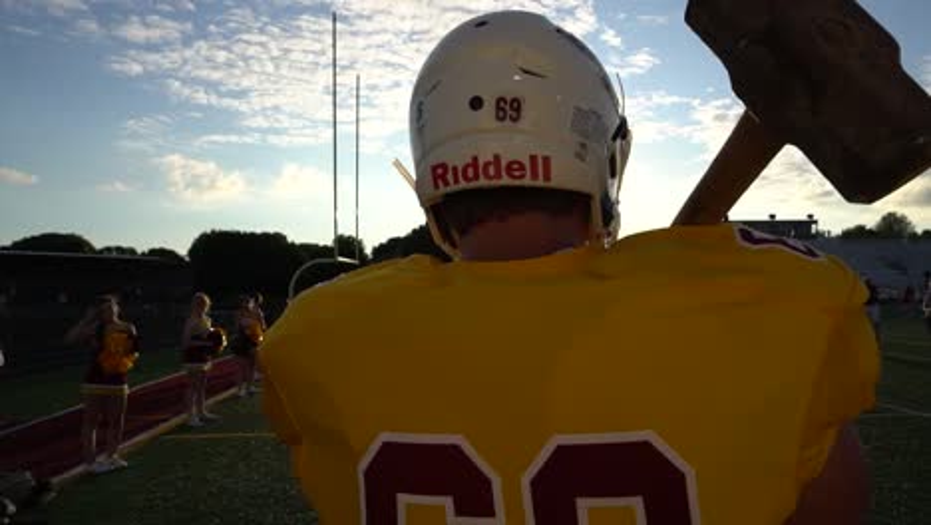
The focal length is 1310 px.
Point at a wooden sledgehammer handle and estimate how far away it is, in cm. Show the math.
Position in the image: (731, 174)
Endpoints: (691, 223), (764, 128)
Apparent size = √((764 - 691)² + (223 - 128)²) = 120 px
Actual size ≈ 14.1 cm
Distance = focal length · actual size / apparent size = 1310 · 14.1 / 120 = 153.9 cm
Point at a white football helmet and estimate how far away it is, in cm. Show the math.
Position in the image: (518, 118)
Endpoints: (416, 84), (629, 154)
Apparent size = √((629 - 416)² + (154 - 84)²) = 224 px
Actual size ≈ 23.9 cm
Distance = focal length · actual size / apparent size = 1310 · 23.9 / 224 = 139.8 cm
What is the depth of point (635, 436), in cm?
117.5
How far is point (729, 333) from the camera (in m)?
1.182
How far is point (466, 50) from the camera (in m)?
1.414
